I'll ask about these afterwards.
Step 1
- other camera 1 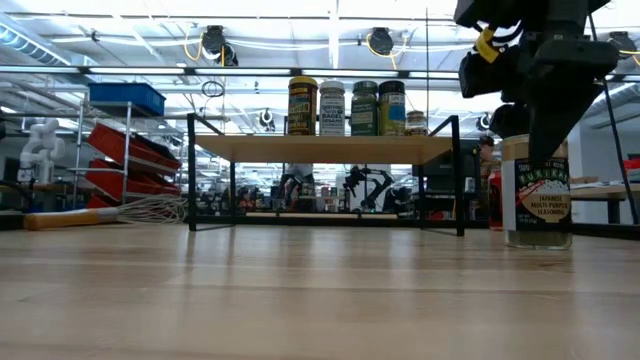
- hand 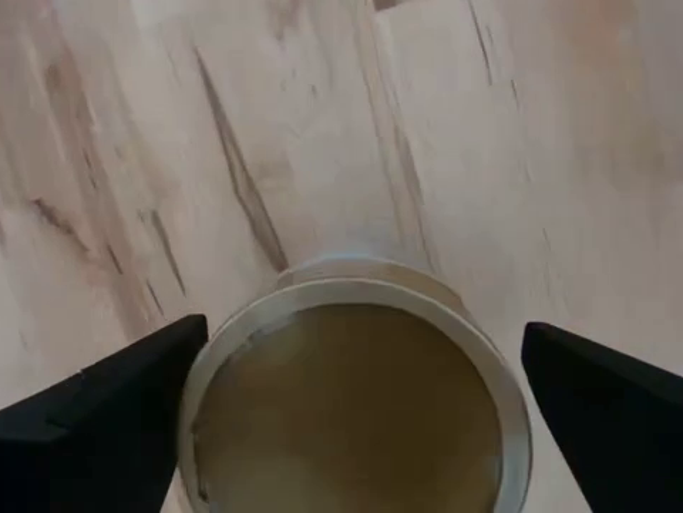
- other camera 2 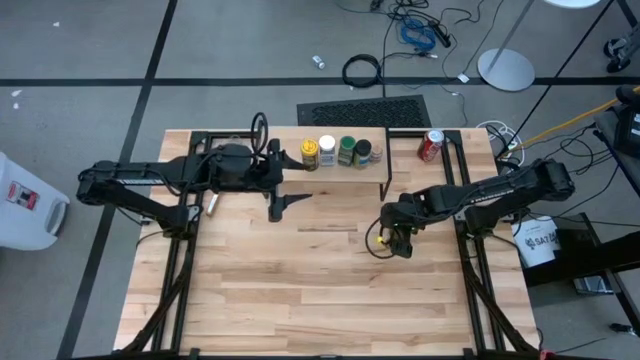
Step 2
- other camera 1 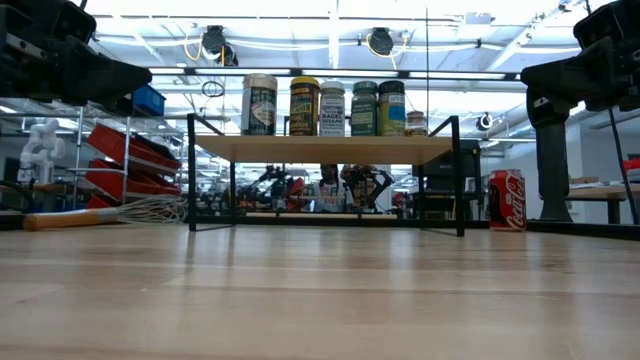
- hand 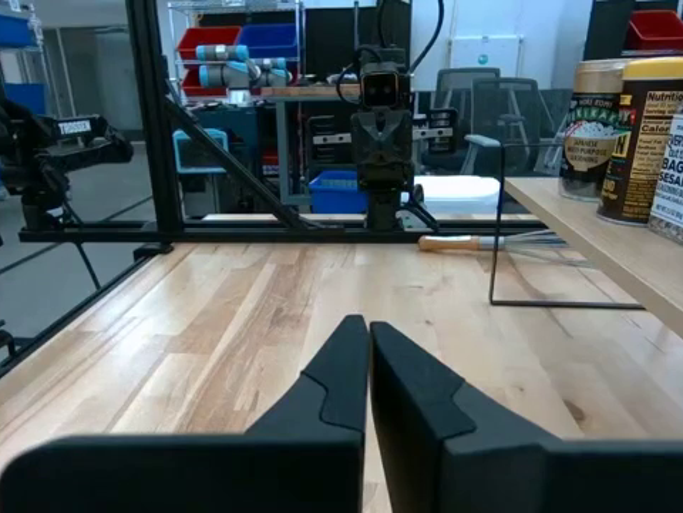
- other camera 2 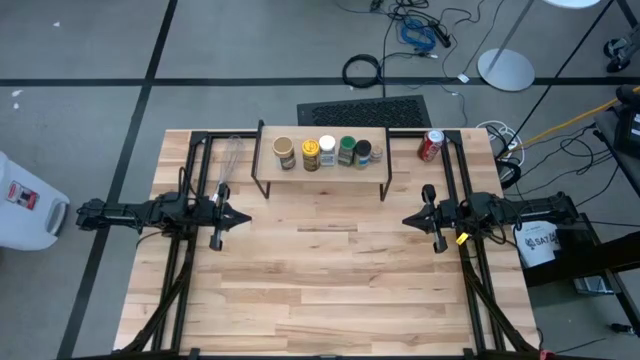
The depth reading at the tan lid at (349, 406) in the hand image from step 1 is 7.5 centimetres.
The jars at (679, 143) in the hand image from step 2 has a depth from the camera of 28.5 centimetres.
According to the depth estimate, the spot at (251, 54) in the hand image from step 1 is 17.7 centimetres from the camera.
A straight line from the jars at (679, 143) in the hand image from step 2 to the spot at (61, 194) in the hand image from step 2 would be 86.6 centimetres long.
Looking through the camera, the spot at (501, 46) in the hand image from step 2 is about 393.2 centimetres away.
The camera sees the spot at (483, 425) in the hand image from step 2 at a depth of 6.1 centimetres.
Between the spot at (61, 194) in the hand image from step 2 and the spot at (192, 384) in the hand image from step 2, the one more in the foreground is the spot at (192, 384) in the hand image from step 2.
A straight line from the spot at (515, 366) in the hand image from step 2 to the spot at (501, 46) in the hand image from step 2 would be 414.5 centimetres long.
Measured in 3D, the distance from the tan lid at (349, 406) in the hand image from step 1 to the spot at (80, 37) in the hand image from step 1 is 18.6 centimetres.
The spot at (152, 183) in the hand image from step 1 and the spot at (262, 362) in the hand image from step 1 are 13.5 centimetres apart.
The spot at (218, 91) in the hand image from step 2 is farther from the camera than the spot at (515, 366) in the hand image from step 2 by 213.0 centimetres.
